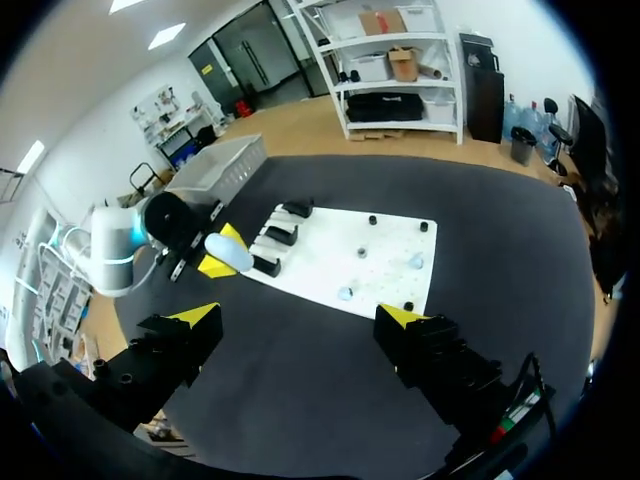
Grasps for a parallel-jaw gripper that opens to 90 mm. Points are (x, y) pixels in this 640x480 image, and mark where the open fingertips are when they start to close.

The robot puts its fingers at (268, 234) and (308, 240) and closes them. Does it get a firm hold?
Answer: Yes

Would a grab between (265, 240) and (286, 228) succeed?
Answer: Yes

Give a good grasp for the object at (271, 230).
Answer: [[279, 249], [290, 229]]

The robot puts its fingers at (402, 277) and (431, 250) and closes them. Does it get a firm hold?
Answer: Yes

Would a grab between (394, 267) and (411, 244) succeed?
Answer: No

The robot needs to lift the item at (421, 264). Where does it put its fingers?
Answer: [[409, 271], [424, 255]]

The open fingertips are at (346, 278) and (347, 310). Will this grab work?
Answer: Yes

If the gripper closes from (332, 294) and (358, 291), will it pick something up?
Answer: Yes

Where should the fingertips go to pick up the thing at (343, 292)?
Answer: [[344, 307], [345, 282]]

